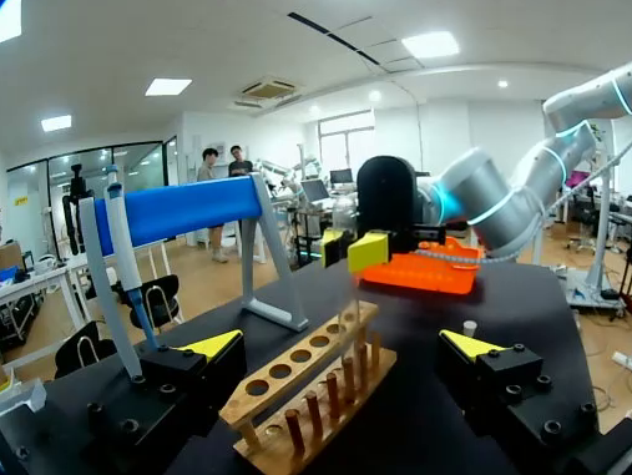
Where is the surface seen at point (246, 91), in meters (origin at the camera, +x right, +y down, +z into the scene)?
(-1.203, -2.404, 3.815)

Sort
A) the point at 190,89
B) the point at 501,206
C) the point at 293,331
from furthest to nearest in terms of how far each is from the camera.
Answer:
1. the point at 190,89
2. the point at 293,331
3. the point at 501,206

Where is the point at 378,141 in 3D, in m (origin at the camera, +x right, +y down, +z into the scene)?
(1.355, -2.140, 5.500)

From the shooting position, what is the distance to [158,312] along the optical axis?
1144 millimetres

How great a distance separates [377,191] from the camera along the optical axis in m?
0.30

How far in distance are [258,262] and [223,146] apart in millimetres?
2777

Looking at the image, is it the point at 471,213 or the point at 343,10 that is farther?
the point at 343,10

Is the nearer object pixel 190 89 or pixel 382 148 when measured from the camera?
pixel 190 89

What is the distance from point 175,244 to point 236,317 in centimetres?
521.1

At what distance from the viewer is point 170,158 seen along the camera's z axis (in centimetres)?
509.4

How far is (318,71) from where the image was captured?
3379mm

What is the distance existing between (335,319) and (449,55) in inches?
150.30

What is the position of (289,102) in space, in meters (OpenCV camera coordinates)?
(-0.545, -2.580, 4.616)

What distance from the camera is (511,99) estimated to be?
3.52 metres

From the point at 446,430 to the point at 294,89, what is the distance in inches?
188.38

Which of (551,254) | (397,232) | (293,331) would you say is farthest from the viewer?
(551,254)

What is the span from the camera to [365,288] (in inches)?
22.95

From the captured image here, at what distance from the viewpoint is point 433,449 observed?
0.18m

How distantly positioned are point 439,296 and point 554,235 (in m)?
4.54

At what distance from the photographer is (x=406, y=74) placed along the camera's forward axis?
3.27 meters

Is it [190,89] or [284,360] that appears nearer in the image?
[284,360]

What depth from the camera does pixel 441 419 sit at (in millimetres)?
215

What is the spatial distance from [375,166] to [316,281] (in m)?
0.42
